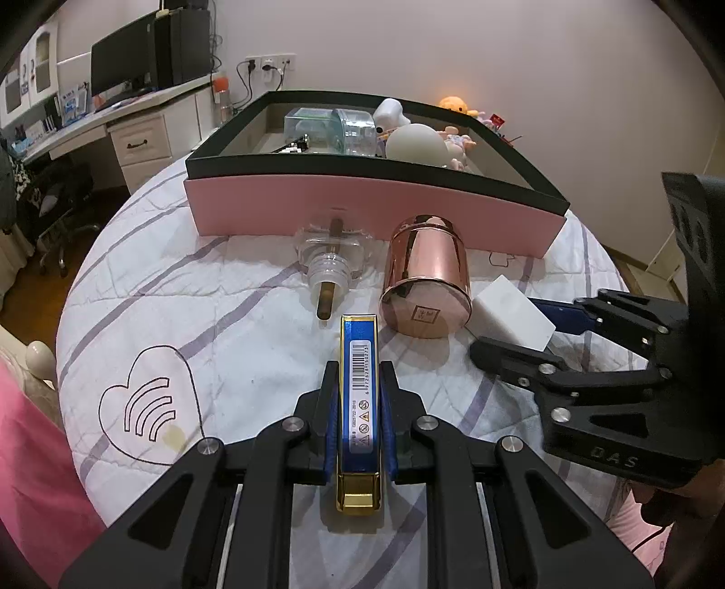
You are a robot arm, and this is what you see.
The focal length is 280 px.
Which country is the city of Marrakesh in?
Marrakesh is in Morocco.
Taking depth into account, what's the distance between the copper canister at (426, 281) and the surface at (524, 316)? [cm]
6.9 centimeters
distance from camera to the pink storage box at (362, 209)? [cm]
17.1 centimeters
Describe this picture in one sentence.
A black gripper holds a narrow blue and gold box over a round table with a white cloth, where an open box of small items and a few loose objects sit, while another gripper reaches in from the right.
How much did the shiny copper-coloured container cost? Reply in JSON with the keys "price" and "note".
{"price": null, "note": "The photo doesn't show what the container cost."}
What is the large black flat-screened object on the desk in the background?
A computer monitor
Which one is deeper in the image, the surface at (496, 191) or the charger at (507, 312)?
the surface at (496, 191)
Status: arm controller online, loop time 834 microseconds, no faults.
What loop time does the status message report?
834 microseconds
